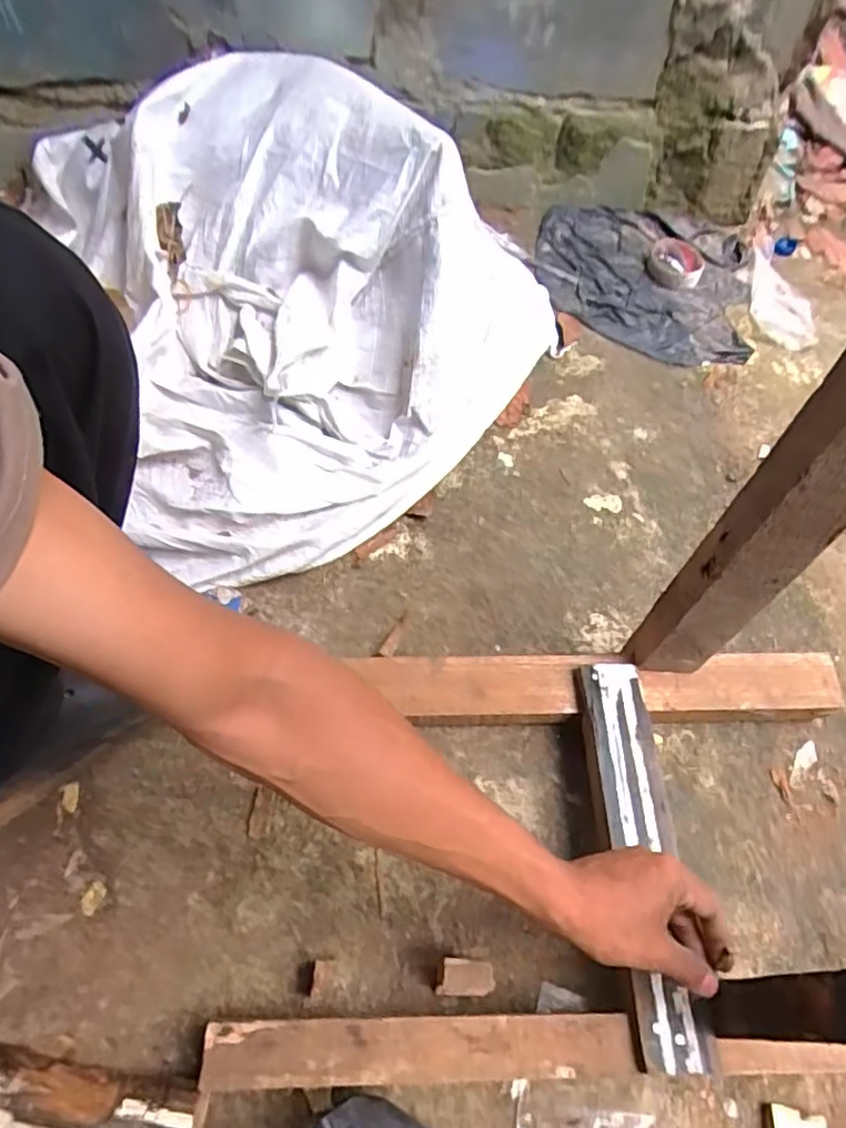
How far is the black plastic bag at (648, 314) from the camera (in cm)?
105.4
